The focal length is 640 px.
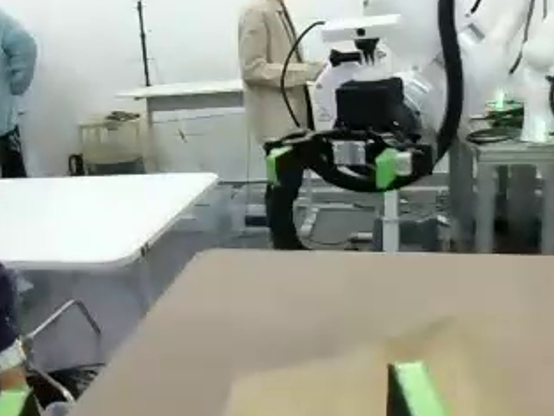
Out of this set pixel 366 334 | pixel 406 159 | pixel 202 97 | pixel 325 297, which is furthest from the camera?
pixel 202 97

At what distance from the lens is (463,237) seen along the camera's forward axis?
9.057ft

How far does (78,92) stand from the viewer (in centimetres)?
437.1

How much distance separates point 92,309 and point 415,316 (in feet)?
7.289

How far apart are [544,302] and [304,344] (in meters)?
0.330

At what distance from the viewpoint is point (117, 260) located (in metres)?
1.010

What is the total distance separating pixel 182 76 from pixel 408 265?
11.552 feet

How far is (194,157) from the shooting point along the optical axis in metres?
4.330

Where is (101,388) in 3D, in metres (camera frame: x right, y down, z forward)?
(-0.180, 0.190, 0.632)

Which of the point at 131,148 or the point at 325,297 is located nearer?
the point at 325,297

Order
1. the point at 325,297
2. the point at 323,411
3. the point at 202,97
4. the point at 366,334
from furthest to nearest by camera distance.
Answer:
1. the point at 202,97
2. the point at 325,297
3. the point at 366,334
4. the point at 323,411

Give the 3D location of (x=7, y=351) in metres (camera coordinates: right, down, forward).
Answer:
(-0.298, 0.162, 0.660)

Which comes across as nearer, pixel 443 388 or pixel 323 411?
pixel 323 411

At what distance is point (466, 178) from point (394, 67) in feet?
7.278

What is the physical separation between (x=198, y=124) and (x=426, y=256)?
3.416 metres

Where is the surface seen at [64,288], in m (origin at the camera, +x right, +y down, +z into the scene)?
(-1.018, 0.389, 2.948)

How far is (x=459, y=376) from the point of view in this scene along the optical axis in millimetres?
636

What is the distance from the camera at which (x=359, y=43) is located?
23.77 inches

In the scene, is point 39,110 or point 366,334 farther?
point 39,110

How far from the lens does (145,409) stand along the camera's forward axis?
59.9 cm

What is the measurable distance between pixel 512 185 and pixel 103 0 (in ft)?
9.704

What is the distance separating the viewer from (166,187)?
4.605 ft

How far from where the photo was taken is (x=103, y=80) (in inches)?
169.87
